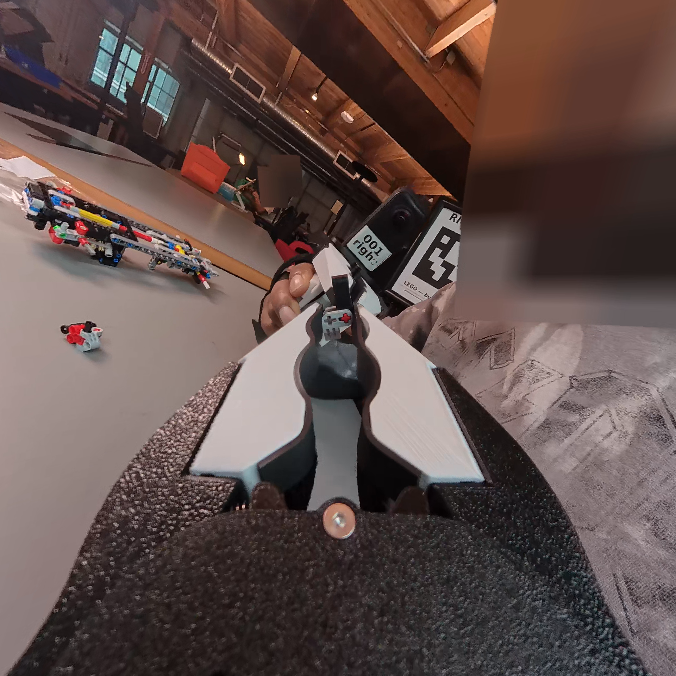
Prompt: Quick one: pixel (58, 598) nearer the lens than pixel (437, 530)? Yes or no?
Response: No.

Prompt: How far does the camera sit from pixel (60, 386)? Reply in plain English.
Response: It's 19.2 cm away.

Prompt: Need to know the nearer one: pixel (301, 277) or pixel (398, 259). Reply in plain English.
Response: pixel (301, 277)

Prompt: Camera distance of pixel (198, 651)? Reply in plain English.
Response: Close to 3.8 cm.

